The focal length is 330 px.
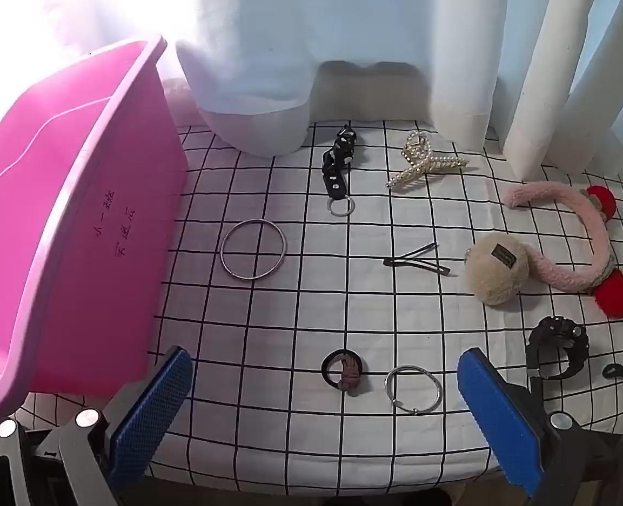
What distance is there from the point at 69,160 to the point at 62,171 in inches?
0.76

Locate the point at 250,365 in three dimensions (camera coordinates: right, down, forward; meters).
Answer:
(-0.058, 0.106, 0.297)

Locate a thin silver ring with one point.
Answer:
[413, 390]

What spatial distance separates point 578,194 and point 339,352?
36.9 centimetres

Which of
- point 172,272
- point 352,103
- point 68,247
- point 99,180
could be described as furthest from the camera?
point 352,103

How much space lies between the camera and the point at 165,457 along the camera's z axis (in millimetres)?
257

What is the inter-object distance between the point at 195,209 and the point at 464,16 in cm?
36.6

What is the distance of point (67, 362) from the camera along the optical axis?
171 mm

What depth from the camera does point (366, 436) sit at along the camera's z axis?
261 millimetres

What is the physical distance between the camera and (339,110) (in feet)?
1.385

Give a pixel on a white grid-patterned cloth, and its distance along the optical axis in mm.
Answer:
[272,425], 271 mm

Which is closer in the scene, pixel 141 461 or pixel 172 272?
pixel 141 461

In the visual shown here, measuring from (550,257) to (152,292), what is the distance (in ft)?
1.488

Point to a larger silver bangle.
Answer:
(254, 249)

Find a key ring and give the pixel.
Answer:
(337,164)

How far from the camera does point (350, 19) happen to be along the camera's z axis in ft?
1.020

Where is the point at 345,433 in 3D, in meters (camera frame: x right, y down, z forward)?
(0.029, 0.161, 0.263)

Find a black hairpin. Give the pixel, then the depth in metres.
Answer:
(416, 261), 0.334 metres

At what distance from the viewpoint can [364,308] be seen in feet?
1.037

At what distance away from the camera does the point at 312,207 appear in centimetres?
37.2

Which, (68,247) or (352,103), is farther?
(352,103)

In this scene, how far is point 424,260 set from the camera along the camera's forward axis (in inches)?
13.16

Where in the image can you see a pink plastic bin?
(39,241)
